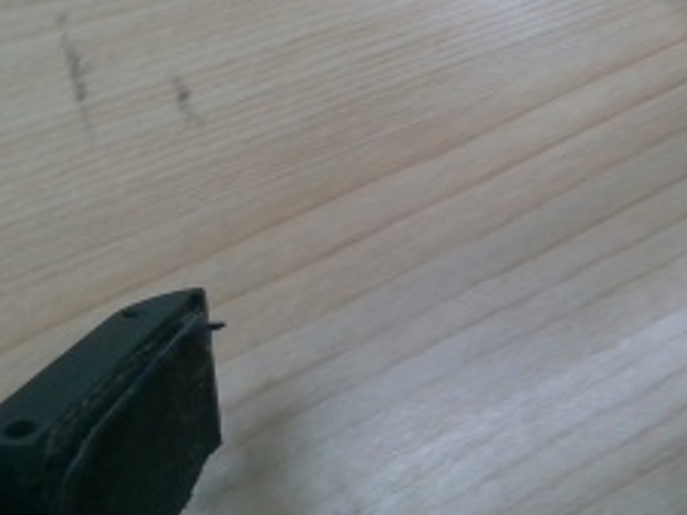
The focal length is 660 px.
<question>What depth does the camera see pixel 246,416 at?</question>
<answer>4.6 inches</answer>
<question>How far from pixel 485,204 is pixel 246,416?</question>
<answer>2.4 inches</answer>
<question>I want to know how far pixel 634,234 is from the camera.</question>
<answer>4.9 inches</answer>
<question>Tell me how far into the scene pixel 649,65 sits, measured from the camera.</question>
<answer>5.7 inches</answer>
<question>What is the direct line distance between pixel 634,234 and pixel 419,340?</question>
<answer>1.9 inches</answer>
<question>Checking: how far is pixel 485,204 from my camera right now?</question>
<answer>5.2 inches</answer>
<question>What distance separates pixel 98,156 from pixel 649,65?</question>
<answer>4.9 inches</answer>
<question>How far from the camera would you say pixel 98,156 is?</question>
<answer>5.9 inches</answer>
